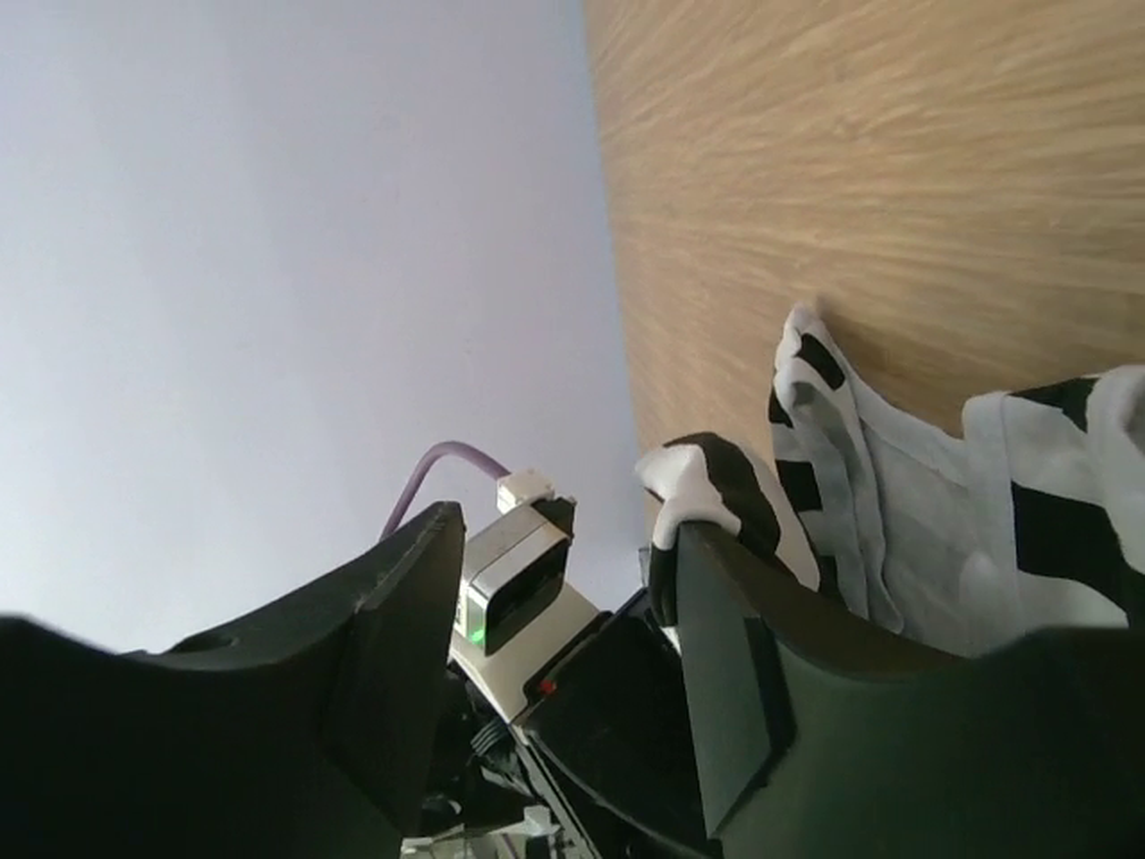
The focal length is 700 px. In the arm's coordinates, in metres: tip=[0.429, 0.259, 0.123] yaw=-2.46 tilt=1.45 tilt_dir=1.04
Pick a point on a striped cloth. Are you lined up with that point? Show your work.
Striped cloth: at (999, 532)
Where the gripper would land if lowered straight down: (1004, 457)
Offset right in the image ~ 0.014 m
Offset up in the image ~ -0.013 m
Image right, in the arm's axes = (cos(yaw), sin(yaw)) = (cos(-2.46), sin(-2.46)) = (-0.777, -0.630)
Image up, in the arm's axes = (-sin(yaw), cos(yaw)) = (0.630, -0.777)
Move = offset right * image right + offset up * image up = 0.014 * (-0.777, -0.630) + (-0.013) * (0.630, -0.777) = (-0.019, 0.001) m
New position = tip + move = (0.429, 0.259) + (-0.019, 0.001) = (0.410, 0.260) m
Distance to move = sqrt((-0.019)**2 + 0.001**2) = 0.019 m
Lined up (within 0.02 m)? 0.019 < 0.02, so yes
